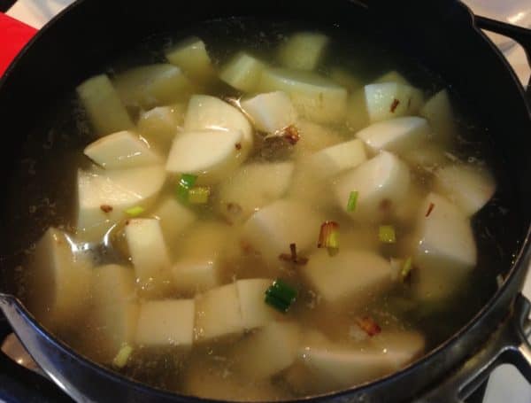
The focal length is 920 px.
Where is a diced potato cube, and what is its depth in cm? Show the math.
Location: (442, 248)
Edge pixels: (439, 298), (445, 198)
Size in pixels = √((445 − 439)² + (298 − 198)²) = 100 px
True size ≈ 4.4 cm
Depth = focal length × true size / size in pixels = 920 × 4.4 / 100 = 40.5 cm
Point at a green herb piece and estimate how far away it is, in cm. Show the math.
Location: (280, 296)
Edge pixels: (273, 282), (288, 309)
Size in pixels = √((288 − 273)² + (309 − 282)²) = 31 px
True size ≈ 1.3 cm
Depth = focal length × true size / size in pixels = 920 × 1.3 / 31 = 38.6 cm
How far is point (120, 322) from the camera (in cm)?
38.6
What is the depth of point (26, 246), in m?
0.41
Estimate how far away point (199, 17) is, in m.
0.51
